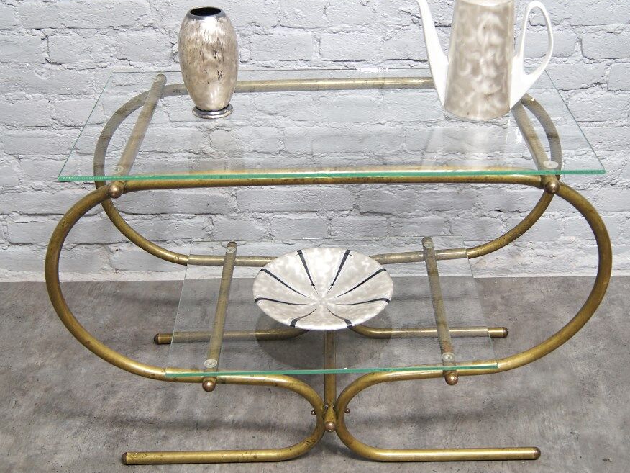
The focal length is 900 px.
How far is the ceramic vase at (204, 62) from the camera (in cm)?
151.8
